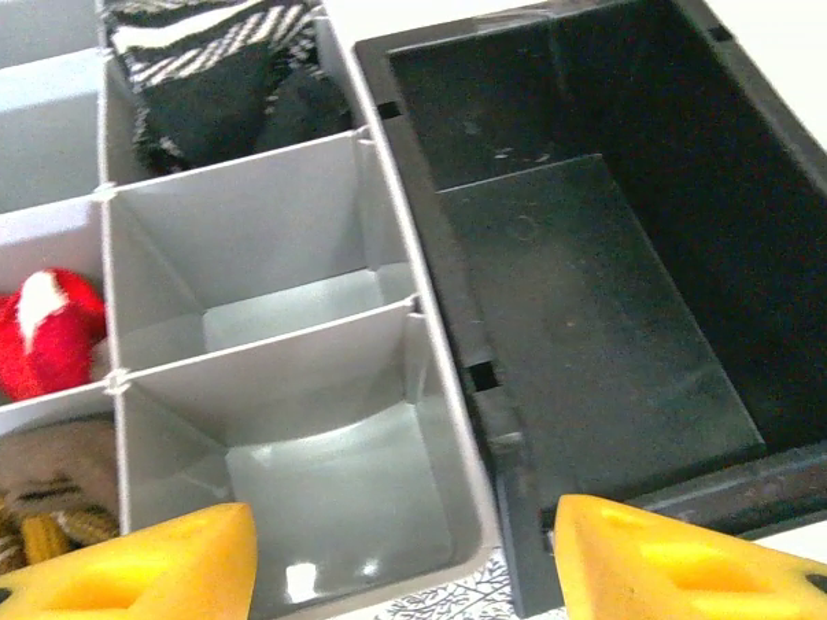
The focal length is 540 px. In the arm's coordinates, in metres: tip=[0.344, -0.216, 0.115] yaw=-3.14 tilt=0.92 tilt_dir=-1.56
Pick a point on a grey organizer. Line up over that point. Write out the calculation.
Grey organizer: pixel (280, 380)
Spot straight below the gripper: (404, 561)
Offset right in the image ~ -0.034 m
Offset up in the image ~ 0.043 m
Image right, in the arm's axes = (cos(yaw), sin(yaw)) = (cos(-3.14), sin(-3.14)) = (-1.000, -0.002)
Image up, in the arm's axes = (-sin(yaw), cos(yaw)) = (0.002, -1.000)
Move = offset right * image right + offset up * image up = -0.034 * (-1.000, -0.002) + 0.043 * (0.002, -1.000) = (0.034, -0.043) m
New position = tip + move = (0.344, -0.216) + (0.034, -0.043) = (0.378, -0.259) m
Distance to move = sqrt(0.034**2 + (-0.043)**2) = 0.055 m
Already lined up (within 0.02 m)? 0.055 >= 0.02, so no
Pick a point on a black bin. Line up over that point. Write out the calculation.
Black bin: pixel (615, 185)
Spot straight below the gripper: (404, 561)
Offset right in the image ~ 0.097 m
Offset up in the image ~ 0.154 m
Image right, in the arm's axes = (cos(yaw), sin(yaw)) = (cos(-3.14), sin(-3.14)) = (-1.000, -0.002)
Image up, in the arm's axes = (-sin(yaw), cos(yaw)) = (0.002, -1.000)
Move = offset right * image right + offset up * image up = 0.097 * (-1.000, -0.002) + 0.154 * (0.002, -1.000) = (-0.097, -0.154) m
New position = tip + move = (0.344, -0.216) + (-0.097, -0.154) = (0.247, -0.370) m
Distance to move = sqrt((-0.097)**2 + (-0.154)**2) = 0.182 m
Already lined up (within 0.02 m)? 0.182 >= 0.02, so no
